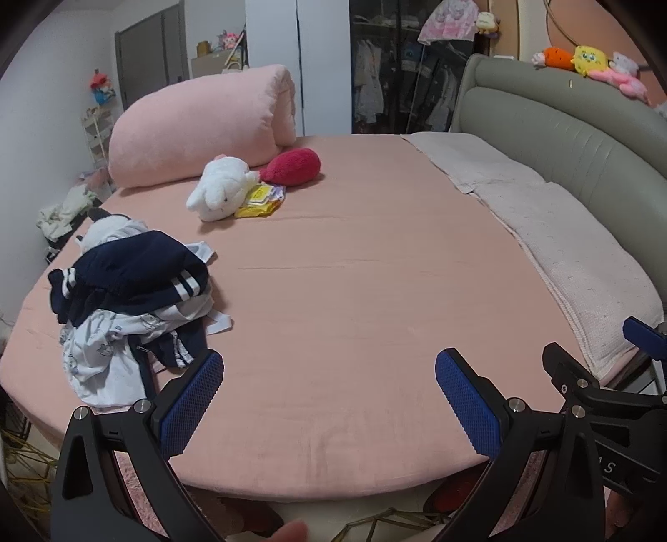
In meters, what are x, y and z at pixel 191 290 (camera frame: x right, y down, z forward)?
(-0.200, 0.020, 0.334)

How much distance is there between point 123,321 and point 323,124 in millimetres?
1938

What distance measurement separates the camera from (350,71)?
1438 mm

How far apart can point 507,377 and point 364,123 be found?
198.2 cm

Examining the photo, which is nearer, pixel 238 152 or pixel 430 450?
pixel 430 450

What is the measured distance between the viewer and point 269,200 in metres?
0.634

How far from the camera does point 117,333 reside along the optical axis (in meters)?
0.271

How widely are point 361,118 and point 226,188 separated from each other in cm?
161.7

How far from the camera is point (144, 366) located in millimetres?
290

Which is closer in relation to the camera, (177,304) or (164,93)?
(177,304)

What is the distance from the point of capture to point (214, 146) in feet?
2.489

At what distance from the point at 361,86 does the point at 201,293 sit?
1.910 meters

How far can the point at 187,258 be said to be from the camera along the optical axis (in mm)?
334

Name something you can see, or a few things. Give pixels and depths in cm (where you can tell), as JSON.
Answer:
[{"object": "clothes", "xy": [129, 300], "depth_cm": 28.6}, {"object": "bed", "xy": [375, 292]}]

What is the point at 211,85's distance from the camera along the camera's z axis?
0.685 meters

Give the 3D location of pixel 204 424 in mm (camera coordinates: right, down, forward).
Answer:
(-176, 207, 287)

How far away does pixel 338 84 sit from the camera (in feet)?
4.963

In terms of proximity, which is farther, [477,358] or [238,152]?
[238,152]
